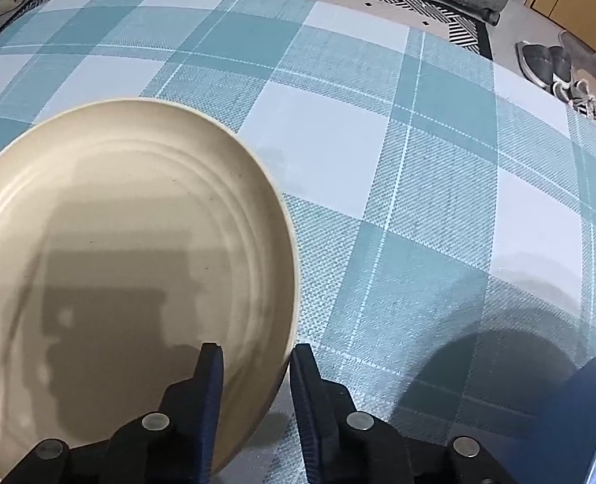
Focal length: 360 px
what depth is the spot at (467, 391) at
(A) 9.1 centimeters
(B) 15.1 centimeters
B
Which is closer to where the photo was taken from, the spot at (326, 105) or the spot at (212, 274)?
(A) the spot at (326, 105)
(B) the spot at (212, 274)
B
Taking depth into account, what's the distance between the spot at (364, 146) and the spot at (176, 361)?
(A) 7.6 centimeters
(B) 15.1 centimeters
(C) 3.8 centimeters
B
